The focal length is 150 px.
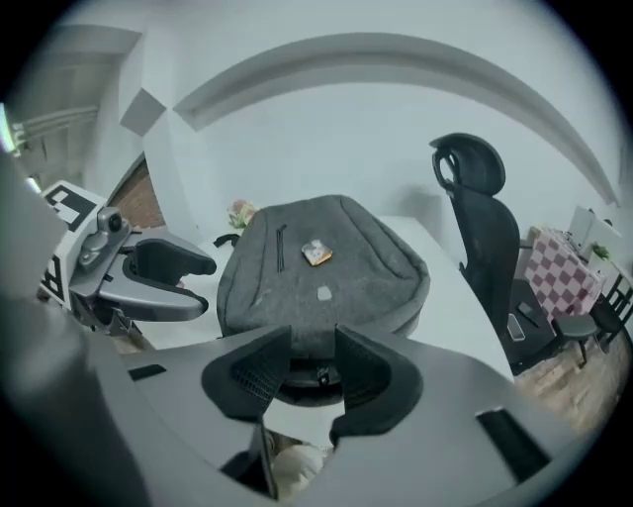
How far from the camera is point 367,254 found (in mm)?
252

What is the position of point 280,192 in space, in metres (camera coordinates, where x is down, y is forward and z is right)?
(-0.311, 0.749, -0.192)

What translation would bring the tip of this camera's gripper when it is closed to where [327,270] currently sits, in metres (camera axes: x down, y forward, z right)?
(-0.021, 0.134, 0.025)

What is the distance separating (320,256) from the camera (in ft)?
0.871

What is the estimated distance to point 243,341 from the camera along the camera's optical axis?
0.239ft

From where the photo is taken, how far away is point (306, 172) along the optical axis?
26.55 inches

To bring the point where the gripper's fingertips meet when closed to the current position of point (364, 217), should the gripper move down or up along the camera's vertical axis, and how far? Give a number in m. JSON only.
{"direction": "up", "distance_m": 0.133}

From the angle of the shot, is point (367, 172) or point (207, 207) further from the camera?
point (207, 207)

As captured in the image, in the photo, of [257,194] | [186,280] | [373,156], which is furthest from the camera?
[257,194]

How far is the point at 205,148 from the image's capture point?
0.655 metres

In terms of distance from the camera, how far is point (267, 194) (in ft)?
2.511

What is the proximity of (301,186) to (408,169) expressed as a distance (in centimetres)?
52.3

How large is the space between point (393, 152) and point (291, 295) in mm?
714

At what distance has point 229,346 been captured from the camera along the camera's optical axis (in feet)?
0.209

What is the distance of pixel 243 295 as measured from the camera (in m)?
0.206

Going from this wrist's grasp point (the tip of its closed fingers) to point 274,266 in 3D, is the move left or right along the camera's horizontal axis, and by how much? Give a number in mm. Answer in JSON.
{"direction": "left", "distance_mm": 69}

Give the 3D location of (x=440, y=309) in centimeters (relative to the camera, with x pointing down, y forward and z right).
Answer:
(9.0, 18.5, 19.3)

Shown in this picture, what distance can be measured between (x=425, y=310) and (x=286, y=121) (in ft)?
2.745

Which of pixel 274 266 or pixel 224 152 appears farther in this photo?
pixel 224 152

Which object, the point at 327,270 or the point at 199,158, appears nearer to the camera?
the point at 327,270

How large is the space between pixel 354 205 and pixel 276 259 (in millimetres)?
257

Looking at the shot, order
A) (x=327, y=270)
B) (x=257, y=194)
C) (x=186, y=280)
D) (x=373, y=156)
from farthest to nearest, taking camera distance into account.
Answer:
(x=257, y=194)
(x=373, y=156)
(x=186, y=280)
(x=327, y=270)

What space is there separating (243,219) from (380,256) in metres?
0.487

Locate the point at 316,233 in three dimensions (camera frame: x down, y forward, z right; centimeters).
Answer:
(-4.1, 33.0, -0.2)

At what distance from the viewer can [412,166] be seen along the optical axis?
0.561 meters

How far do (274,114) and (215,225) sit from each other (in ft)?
2.375

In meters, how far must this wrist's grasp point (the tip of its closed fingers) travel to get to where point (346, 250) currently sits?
0.186
